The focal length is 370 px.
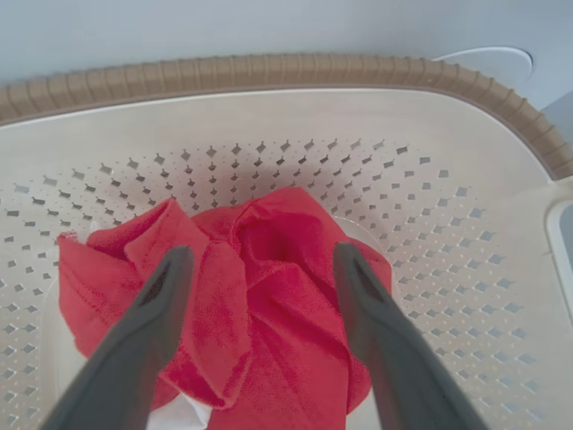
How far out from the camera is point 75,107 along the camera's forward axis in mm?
160

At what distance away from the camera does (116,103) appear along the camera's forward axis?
6.34 inches

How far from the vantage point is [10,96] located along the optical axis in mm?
152

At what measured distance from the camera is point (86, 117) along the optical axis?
162mm

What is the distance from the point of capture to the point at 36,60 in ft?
0.470

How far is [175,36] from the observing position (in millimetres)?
153

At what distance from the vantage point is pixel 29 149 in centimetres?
16.2

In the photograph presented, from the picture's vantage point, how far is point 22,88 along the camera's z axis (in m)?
0.152
